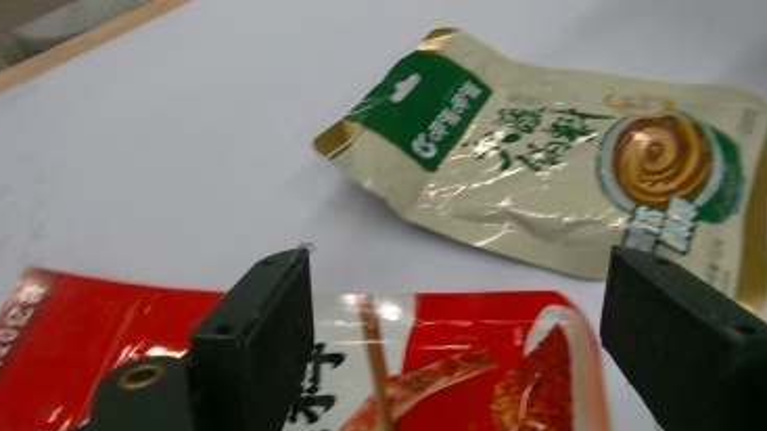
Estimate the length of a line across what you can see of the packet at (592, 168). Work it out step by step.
True size ≈ 17.7 cm
Edges: (345, 115), (766, 206)
Apparent size = √((766 - 345)² + (206 - 115)²) = 431 px
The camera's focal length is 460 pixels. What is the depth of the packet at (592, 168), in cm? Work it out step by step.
Depth = focal length · true size / apparent size = 460 · 17.7 / 431 = 18.9 cm
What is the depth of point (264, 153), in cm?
23.8
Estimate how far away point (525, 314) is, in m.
0.152
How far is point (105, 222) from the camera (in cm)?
22.6
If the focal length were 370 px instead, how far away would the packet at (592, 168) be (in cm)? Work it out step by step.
Depth = focal length · true size / apparent size = 370 · 17.7 / 431 = 15.2 cm
